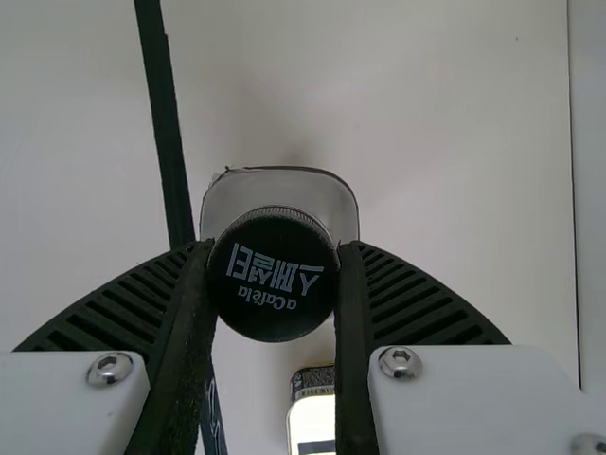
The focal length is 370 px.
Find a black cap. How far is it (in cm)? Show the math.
Pixel: (270, 295)
Endpoints: (268, 341), (276, 207)
Size in the image = sqrt((276 - 268)^2 + (341 - 207)^2) = 134 px
Real size: about 3.9 cm
Depth = focal length * real size / size in the image = 370 * 3.9 / 134 = 10.8 cm
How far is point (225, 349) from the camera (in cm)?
29.4
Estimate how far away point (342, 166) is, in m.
0.283
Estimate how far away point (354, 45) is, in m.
0.274
